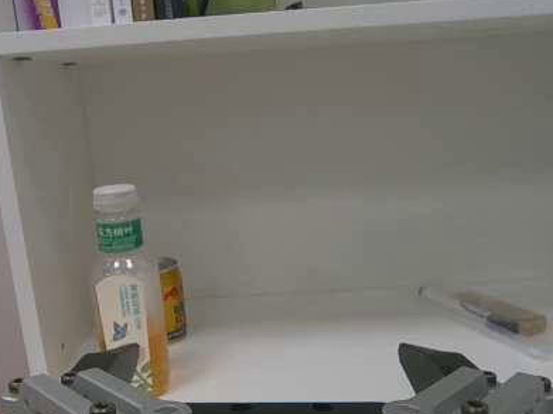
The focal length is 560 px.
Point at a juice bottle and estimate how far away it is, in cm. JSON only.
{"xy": [127, 281], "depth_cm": 50.0}
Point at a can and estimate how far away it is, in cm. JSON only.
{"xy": [171, 276], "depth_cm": 63.1}
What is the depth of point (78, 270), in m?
0.665
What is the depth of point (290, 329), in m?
0.664
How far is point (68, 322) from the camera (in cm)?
62.2
